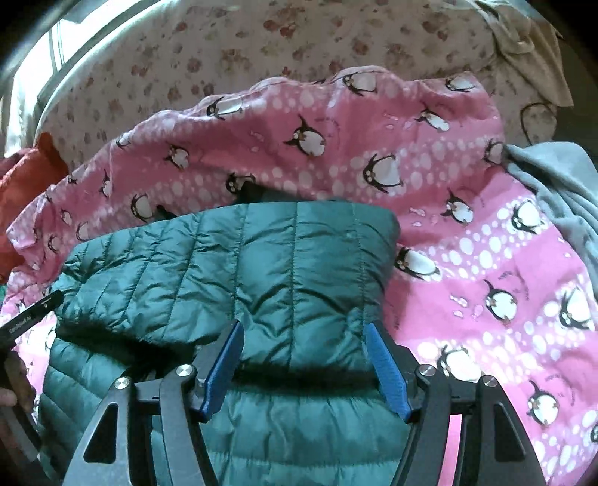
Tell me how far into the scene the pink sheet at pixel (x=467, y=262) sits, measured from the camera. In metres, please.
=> Approximately 0.238m.
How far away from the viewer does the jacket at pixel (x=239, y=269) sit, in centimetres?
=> Somewhere near 18.1cm.
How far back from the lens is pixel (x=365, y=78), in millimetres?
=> I'd estimate 228mm.
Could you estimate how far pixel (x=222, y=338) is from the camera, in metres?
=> Its depth is about 0.096m.
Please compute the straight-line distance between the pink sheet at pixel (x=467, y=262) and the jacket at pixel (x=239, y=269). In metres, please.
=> ~0.266m
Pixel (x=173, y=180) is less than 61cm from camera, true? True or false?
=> True
